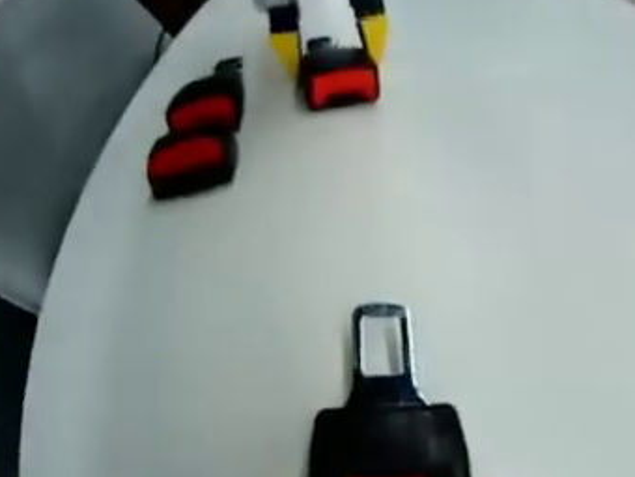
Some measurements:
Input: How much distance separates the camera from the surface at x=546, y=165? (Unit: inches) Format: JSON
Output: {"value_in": 8.6}
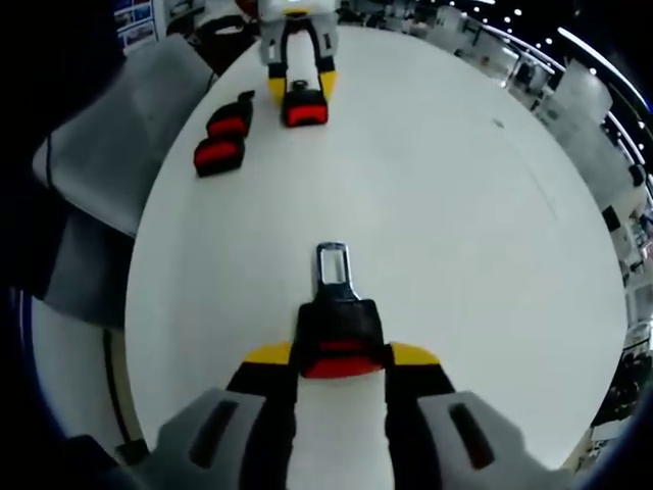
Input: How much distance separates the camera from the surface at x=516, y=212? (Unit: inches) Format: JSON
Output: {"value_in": 8.1}
